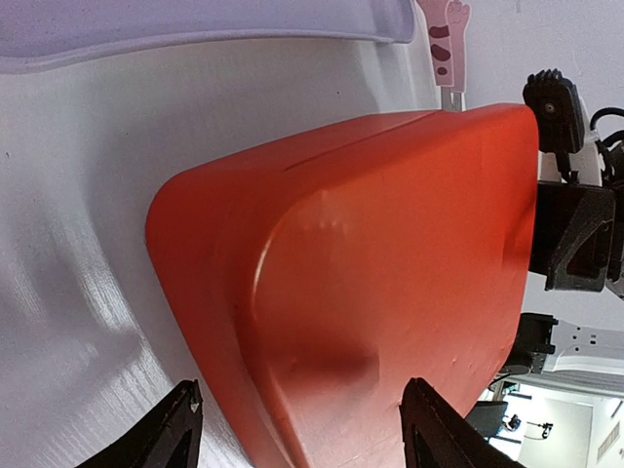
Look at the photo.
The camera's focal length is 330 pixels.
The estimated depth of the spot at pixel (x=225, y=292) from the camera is 2.6 inches.
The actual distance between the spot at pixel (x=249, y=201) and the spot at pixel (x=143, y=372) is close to 3.2 inches.
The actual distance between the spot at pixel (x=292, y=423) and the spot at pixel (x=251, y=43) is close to 5.6 inches.
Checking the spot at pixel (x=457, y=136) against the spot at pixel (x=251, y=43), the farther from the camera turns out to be the spot at pixel (x=251, y=43).
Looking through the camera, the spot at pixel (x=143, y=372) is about 4.0 inches away.
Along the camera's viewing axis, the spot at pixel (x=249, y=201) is 2.6 inches out.
